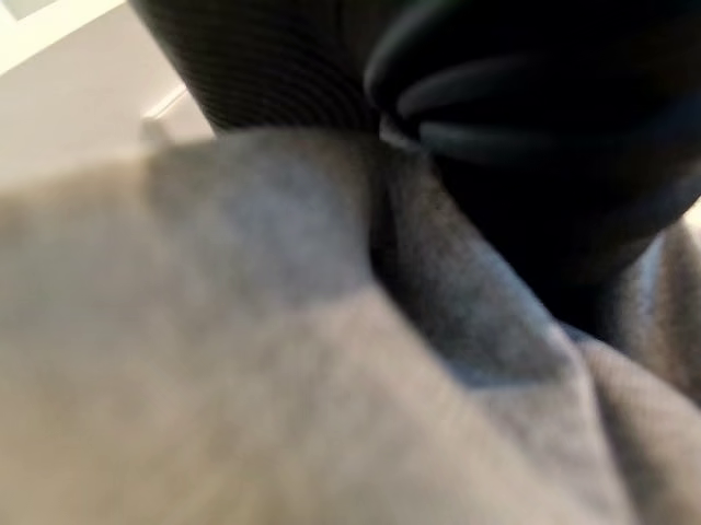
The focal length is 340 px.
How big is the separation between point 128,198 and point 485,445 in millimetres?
78

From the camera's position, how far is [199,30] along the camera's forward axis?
7.5 cm

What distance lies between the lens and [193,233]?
6.6 cm

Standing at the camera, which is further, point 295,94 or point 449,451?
point 295,94

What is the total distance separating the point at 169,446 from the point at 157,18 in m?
0.085

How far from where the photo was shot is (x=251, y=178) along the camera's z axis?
0.069m

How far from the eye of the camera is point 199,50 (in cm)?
7.9

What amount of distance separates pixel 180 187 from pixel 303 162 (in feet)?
0.082

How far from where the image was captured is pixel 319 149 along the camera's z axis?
0.241 ft

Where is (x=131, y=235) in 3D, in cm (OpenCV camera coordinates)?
(-4.2, -0.9, 6.4)

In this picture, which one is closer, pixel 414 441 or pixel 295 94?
pixel 414 441

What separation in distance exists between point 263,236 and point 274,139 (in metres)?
0.023

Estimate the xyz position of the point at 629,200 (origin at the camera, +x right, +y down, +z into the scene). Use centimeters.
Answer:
(5.0, -1.5, 6.4)

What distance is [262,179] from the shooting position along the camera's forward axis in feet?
0.227

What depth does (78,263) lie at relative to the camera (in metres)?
0.060

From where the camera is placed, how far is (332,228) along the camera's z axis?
0.068 m

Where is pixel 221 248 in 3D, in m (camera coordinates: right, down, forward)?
(-0.026, -0.006, 0.065)

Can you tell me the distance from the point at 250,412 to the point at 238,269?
26 millimetres

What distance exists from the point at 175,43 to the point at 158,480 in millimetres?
89

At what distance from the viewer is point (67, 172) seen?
0.063 meters
